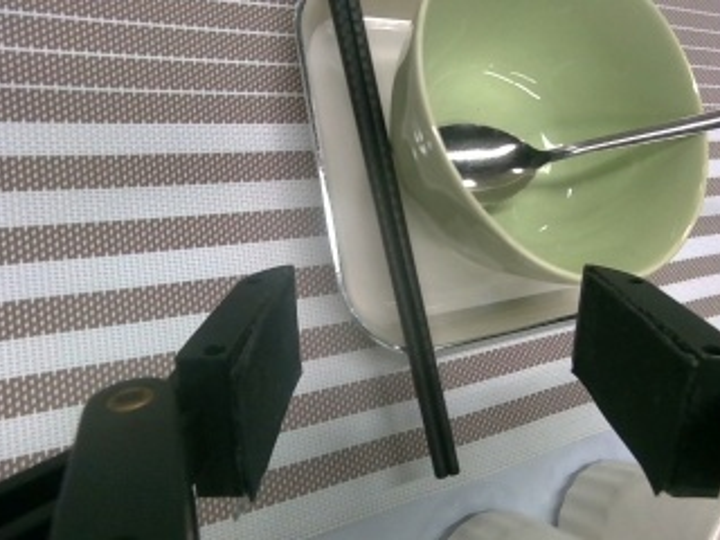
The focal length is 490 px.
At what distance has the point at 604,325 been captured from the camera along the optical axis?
0.296 ft

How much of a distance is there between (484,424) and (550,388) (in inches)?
1.48

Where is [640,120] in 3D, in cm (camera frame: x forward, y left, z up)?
(19.1, -11.4, 6.1)

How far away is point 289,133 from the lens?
19.0 centimetres

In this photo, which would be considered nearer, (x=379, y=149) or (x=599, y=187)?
(x=379, y=149)

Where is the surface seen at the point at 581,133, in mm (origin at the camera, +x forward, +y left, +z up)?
(209, -98, 60)

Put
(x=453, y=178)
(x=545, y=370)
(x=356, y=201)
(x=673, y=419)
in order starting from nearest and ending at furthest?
(x=673, y=419)
(x=453, y=178)
(x=356, y=201)
(x=545, y=370)

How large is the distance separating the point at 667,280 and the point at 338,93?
0.643 feet

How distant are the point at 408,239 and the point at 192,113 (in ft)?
0.294

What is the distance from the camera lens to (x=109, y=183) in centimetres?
16.6

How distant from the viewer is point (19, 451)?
147 mm

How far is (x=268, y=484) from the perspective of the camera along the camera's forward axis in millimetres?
167

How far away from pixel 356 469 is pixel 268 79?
151 millimetres

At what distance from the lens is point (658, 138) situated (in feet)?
0.579

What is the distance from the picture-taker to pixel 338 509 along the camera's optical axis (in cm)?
17.4

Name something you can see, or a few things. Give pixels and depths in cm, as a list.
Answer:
- polished metal spoon (498, 151): 18.0 cm
- small white tray (363, 271): 18.9 cm
- slim black chopstick (397, 237): 17.4 cm
- woven striped mat (82, 190): 16.3 cm
- glossy green bowl (568, 124): 21.0 cm

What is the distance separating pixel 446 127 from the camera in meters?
0.191

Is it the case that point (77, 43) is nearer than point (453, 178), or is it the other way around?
point (453, 178)
